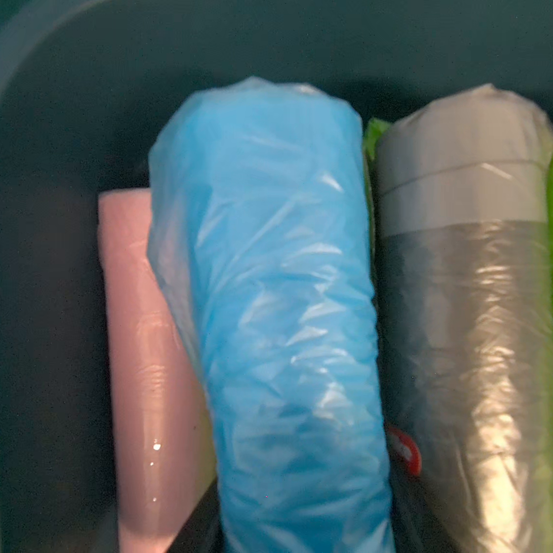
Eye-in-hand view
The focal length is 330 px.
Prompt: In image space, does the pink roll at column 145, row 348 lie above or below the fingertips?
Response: Above.

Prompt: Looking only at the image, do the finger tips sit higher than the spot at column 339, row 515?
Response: Yes.

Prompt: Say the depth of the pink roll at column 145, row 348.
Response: 4.4in.

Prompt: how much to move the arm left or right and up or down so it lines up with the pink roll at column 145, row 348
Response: Left by 2.2in, up by 0.7in.

